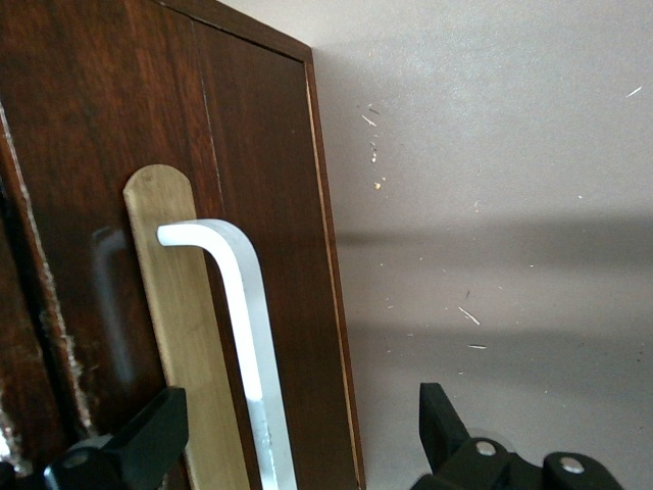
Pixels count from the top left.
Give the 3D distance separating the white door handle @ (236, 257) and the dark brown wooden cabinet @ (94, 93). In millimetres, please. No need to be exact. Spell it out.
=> sixty-seven millimetres
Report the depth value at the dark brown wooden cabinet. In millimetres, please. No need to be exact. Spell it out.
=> one hundred twenty-one millimetres
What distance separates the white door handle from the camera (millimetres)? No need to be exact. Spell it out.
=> one hundred twenty-six millimetres
